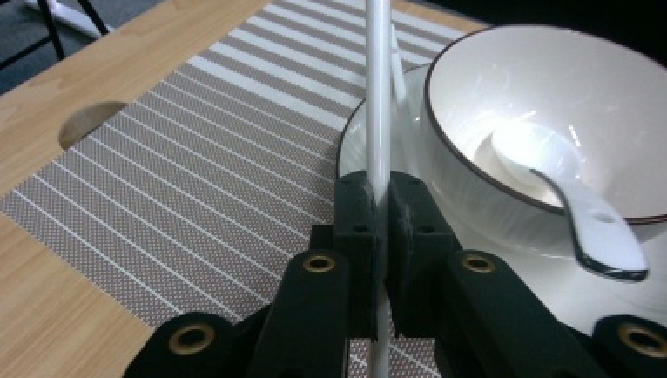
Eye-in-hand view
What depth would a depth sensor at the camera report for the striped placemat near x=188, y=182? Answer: 22.3 cm
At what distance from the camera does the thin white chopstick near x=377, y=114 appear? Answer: 10.0 cm
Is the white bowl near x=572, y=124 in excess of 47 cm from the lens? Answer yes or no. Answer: no
